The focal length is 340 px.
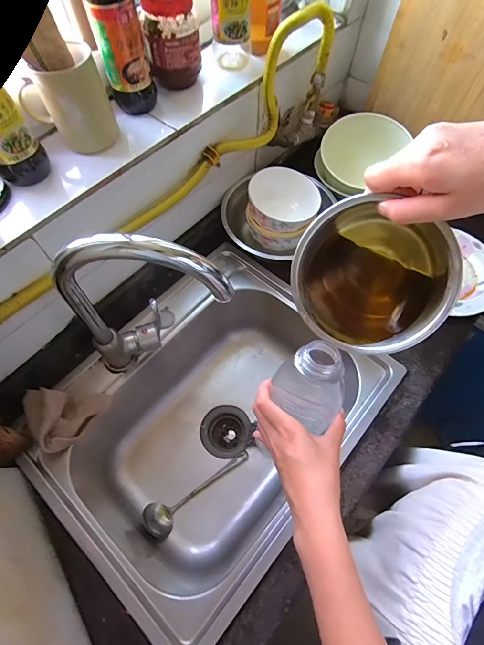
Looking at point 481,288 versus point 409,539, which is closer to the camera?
point 409,539

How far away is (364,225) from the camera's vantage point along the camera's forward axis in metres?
0.341

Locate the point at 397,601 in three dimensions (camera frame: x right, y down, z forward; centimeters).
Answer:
(15.6, 28.1, 33.9)

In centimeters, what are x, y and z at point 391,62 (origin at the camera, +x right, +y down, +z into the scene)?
(31.1, -54.0, 70.0)

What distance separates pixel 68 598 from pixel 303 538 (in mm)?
359

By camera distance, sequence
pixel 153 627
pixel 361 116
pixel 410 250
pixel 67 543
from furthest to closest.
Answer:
pixel 361 116
pixel 67 543
pixel 153 627
pixel 410 250

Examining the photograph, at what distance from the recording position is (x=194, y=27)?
48.5 centimetres

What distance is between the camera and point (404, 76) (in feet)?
2.296

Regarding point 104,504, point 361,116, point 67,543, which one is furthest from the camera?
point 361,116

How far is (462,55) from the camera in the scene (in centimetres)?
61.3

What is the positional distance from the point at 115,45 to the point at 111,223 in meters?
0.276

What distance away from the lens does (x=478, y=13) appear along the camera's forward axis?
22.25 inches

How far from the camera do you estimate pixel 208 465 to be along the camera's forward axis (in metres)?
0.727

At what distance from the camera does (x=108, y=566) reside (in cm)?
46.4

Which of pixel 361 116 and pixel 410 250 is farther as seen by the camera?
pixel 361 116

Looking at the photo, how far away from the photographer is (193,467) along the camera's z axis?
716 mm

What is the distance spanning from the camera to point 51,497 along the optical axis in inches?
19.86

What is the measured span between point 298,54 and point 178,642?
3.093 ft

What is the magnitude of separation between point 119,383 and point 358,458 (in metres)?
0.422

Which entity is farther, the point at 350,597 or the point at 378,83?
the point at 378,83

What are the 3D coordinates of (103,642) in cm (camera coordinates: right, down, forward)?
(-17.8, 41.2, 43.3)

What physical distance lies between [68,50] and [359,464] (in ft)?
2.255
